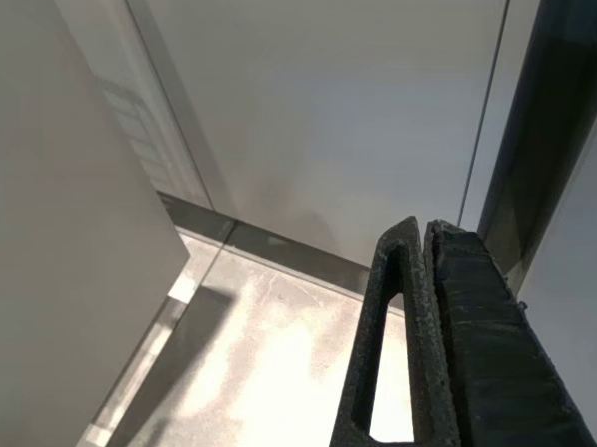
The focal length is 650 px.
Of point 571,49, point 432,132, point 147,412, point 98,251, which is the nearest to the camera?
point 571,49

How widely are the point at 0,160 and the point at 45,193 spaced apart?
0.06 meters

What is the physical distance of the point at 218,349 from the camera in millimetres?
857

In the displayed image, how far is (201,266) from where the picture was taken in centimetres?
92.3

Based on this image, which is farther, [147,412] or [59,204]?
[147,412]

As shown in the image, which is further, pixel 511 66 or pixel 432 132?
pixel 432 132

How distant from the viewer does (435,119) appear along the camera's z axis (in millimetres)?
498

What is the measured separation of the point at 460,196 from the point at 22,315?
393 millimetres

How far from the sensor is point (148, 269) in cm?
74.8

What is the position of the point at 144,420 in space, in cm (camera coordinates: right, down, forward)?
(-19.4, 25.1, 82.8)

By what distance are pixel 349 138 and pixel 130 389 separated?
1.578 ft

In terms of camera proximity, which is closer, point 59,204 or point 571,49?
point 571,49

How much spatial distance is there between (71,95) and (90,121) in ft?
0.12

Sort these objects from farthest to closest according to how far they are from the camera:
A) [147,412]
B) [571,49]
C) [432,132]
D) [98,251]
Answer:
1. [147,412]
2. [98,251]
3. [432,132]
4. [571,49]

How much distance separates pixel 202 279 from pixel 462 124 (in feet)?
1.70

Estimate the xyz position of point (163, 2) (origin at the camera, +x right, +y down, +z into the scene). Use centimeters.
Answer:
(-10.6, -17.5, 54.1)

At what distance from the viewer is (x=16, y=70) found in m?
0.48

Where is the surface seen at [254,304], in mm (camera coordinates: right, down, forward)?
(-58, 111, 878)

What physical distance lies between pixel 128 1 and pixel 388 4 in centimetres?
24.1

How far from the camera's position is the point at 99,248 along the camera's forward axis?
652 mm

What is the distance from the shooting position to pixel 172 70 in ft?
2.03

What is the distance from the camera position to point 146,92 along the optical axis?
0.67 metres

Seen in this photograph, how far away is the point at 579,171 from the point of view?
36.1 cm
